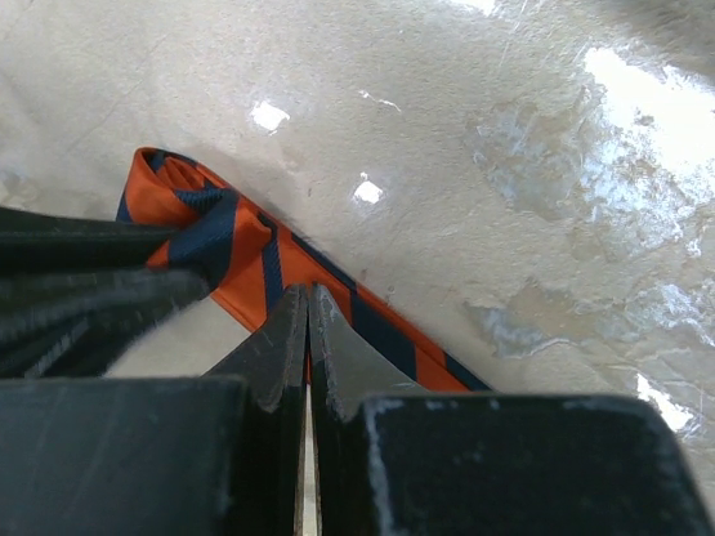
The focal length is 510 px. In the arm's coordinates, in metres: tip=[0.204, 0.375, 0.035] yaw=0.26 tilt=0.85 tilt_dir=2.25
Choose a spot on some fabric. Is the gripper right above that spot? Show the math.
Fabric: pixel (249, 255)
Going straight down, the gripper lands at: (335, 281)
Gap right in the image ≈ -0.026 m
Gap up in the image ≈ 0.009 m
Image right, in the arm's axes = (cos(yaw), sin(yaw)) = (cos(0.26), sin(0.26)) = (0.966, 0.257)
Image up, in the arm's axes = (-sin(yaw), cos(yaw)) = (-0.257, 0.966)
Move = gap right × image right + gap up × image up = -0.026 × (0.966, 0.257) + 0.009 × (-0.257, 0.966) = (-0.027, 0.002) m
New position = tip + move = (0.204, 0.375) + (-0.027, 0.002) = (0.177, 0.377) m
Length of the move = √((-0.027)² + 0.002²) = 0.027 m
Lined up (within 0.02 m)? 0.027 ≥ 0.02, so no
